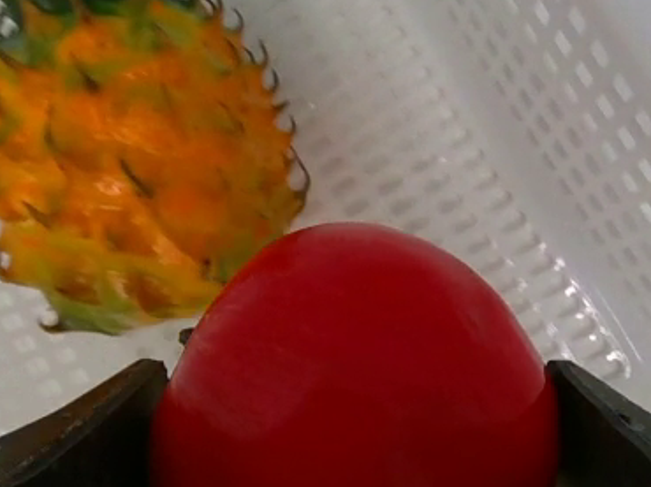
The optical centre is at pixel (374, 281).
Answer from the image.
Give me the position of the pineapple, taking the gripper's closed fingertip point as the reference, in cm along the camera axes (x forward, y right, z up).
(3.7, -6.5, 5.0)
